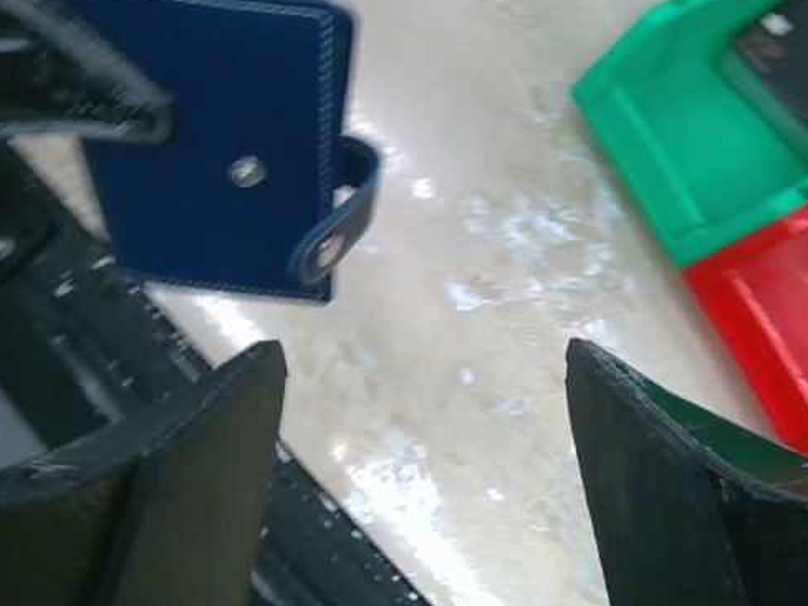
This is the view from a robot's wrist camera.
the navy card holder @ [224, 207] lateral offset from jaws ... Left: 6.0 cm.
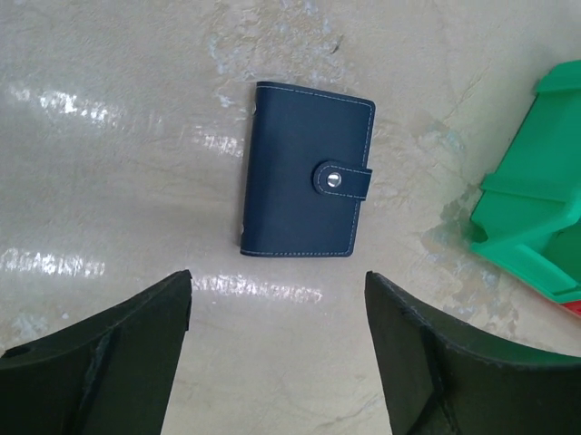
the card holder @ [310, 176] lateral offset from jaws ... Right: 1.7 cm.
